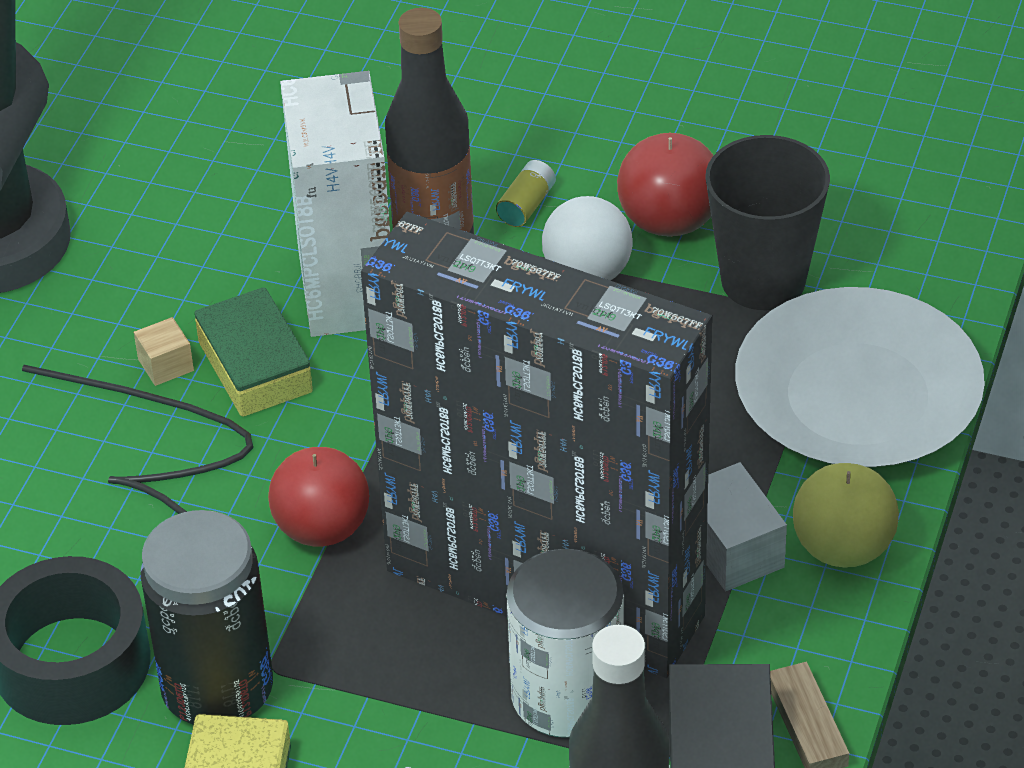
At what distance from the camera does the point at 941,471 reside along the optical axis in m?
2.221

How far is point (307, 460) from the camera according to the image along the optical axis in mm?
2158

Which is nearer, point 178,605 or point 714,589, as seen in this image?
point 178,605

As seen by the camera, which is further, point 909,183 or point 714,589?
point 909,183

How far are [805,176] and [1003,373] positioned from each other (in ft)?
3.456

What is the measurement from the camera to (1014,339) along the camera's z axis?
3272 millimetres

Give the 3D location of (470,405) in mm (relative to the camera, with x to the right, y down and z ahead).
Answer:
(-26, 14, 2001)

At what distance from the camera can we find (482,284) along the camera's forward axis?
1950 millimetres

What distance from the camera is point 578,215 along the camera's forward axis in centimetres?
231.3

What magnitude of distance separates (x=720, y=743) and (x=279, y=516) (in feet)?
1.169

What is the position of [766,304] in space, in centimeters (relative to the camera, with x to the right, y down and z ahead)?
(18.6, -5.8, 232.7)

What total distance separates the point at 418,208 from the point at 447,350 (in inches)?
13.60

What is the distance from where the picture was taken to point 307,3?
2.592 metres

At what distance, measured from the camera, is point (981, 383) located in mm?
2244

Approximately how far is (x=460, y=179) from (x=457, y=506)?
312mm

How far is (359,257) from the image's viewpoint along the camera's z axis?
227.8 centimetres

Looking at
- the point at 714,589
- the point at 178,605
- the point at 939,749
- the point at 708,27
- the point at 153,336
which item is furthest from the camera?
the point at 939,749
